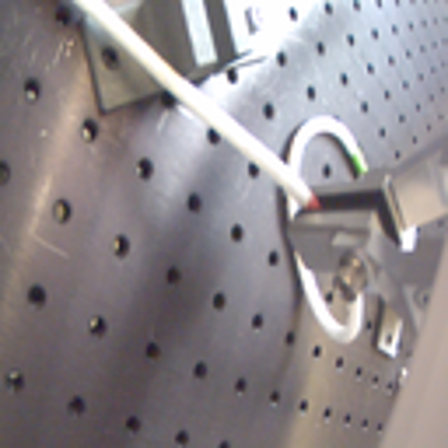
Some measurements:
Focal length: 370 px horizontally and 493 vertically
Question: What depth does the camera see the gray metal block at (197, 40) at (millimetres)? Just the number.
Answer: 120

